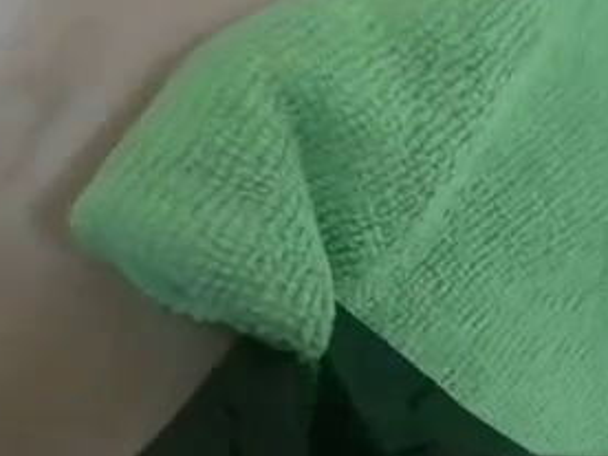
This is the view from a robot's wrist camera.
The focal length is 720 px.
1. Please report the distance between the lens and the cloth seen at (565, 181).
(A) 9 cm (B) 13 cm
(B) 13 cm
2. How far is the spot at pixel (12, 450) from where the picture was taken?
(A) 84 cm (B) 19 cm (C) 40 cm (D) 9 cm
(D) 9 cm
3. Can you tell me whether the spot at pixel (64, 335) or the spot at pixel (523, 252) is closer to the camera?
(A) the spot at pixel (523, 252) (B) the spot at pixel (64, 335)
(B) the spot at pixel (64, 335)
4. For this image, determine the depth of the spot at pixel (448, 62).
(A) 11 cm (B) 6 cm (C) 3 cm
(A) 11 cm
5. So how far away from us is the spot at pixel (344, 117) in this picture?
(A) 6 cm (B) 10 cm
(B) 10 cm
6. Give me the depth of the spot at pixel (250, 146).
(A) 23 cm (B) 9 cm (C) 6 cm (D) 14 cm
(B) 9 cm
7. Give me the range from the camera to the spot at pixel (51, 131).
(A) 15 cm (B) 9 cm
(B) 9 cm
